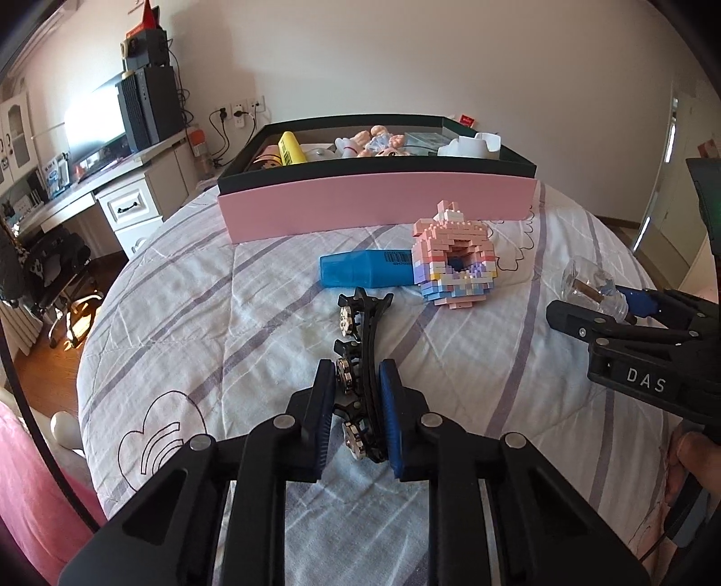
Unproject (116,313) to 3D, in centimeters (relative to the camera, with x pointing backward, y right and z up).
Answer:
(-15.8, -18.6, -1.4)

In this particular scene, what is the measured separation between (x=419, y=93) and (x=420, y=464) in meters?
1.50

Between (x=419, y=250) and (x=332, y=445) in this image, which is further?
(x=419, y=250)

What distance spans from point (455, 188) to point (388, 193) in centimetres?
5.8

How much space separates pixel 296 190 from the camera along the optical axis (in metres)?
0.20

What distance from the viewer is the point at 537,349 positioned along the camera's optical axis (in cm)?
13.0

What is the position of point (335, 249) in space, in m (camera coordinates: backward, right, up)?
(-0.199, -0.014, 0.034)

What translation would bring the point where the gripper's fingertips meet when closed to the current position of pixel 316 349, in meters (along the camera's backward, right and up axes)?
(-0.008, -0.019, 0.008)

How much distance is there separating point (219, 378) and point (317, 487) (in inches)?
2.87

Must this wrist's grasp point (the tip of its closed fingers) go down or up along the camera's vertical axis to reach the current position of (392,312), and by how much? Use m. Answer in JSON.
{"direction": "up", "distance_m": 0.026}

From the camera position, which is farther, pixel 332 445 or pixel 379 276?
pixel 379 276

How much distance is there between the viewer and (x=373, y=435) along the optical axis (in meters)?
0.10

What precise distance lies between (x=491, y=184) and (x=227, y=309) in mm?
228

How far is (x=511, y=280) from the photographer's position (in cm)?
17.1

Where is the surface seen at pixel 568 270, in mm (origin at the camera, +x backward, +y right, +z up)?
(-162, 161, 20)

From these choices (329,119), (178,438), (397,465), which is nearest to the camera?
(397,465)

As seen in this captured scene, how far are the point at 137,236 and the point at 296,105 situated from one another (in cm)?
93.9

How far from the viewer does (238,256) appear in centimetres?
20.0

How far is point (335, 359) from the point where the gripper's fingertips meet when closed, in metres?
0.01

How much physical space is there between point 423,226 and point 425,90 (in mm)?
1387

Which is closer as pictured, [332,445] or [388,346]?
[332,445]

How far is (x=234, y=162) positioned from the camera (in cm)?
21.5

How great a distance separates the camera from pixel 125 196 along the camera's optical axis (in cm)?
73.9

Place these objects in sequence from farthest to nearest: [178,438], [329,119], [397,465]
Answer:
1. [329,119]
2. [178,438]
3. [397,465]

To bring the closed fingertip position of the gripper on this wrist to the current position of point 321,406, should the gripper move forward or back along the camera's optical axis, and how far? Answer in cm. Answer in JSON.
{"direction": "back", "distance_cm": 4.4}

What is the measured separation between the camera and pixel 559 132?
1.18m

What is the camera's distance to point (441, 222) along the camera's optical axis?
154 mm
